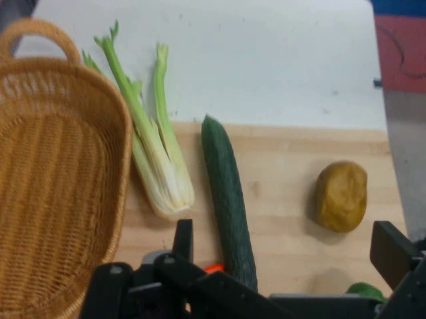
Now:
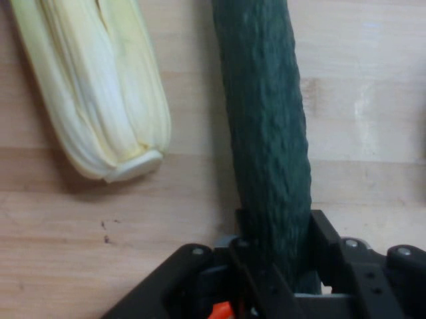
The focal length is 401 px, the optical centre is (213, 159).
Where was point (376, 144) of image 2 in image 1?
[283, 209]
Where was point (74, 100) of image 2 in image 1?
[159, 186]
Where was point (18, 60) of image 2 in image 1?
[130, 174]
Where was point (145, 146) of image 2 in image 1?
[185, 203]
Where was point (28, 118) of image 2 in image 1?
[134, 197]
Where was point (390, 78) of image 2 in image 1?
[289, 181]
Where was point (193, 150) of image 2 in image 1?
[203, 210]
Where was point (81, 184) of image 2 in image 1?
[155, 224]
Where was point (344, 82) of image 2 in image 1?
[269, 183]
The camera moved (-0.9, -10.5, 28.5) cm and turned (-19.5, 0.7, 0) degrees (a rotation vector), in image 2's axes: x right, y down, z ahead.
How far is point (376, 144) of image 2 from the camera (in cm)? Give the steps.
In image 1: (283, 209)
Lens distortion: small
Corrected for the turn = (283, 209) rotated by (19.5, -0.7, 0) degrees = (279, 71)
Parallax in x = 279 - 376 = -97 px
Pixels from centre = 279 - 213 = 66 px
Depth = (focal length × move right - pixels from centre × move ahead) / parallax = (401 × (-0.9) - 66 × 28.5) / (-97) = (-360.9 - 1881) / (-97) = -2241.9 / (-97) = 23.1 cm
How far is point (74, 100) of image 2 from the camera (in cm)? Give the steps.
In image 1: (159, 186)
Lens distortion: small
Corrected for the turn = (159, 186) rotated by (19.5, -0.7, 0) degrees = (152, 47)
Parallax in x = 152 - 74 = 78 px
Pixels from centre = 152 - 213 = -61 px
Depth = (focal length × move right - pixels from centre × move ahead) / parallax = (401 × (-0.9) - (-61) × 28.5) / 78 = (-360.9 - (-1738.5)) / 78 = 1377.6 / 78 = 17.7 cm
